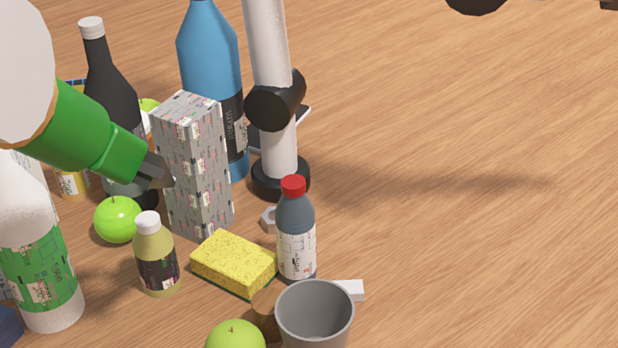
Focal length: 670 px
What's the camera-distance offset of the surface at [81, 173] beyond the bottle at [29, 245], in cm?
approximately 26.5 centimeters
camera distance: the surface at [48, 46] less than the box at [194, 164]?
yes
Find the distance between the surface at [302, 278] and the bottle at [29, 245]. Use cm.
approximately 33.5 centimeters
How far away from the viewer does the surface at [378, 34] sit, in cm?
approximately 145.0 centimeters
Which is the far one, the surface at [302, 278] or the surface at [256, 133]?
the surface at [256, 133]
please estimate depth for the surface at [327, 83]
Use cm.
approximately 129.7 centimeters
